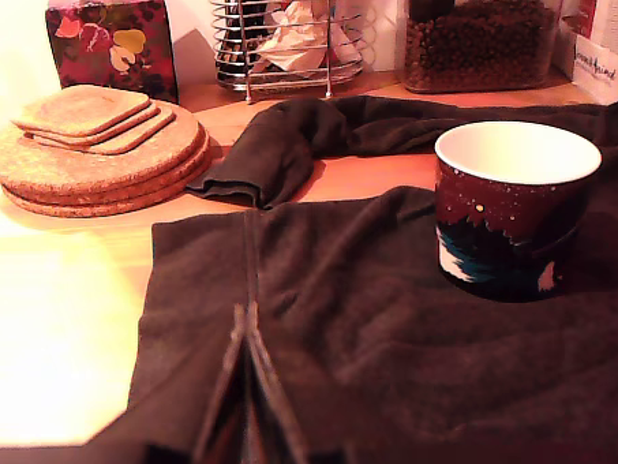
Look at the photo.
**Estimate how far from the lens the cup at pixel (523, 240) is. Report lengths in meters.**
0.324

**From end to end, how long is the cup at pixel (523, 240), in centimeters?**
10.7

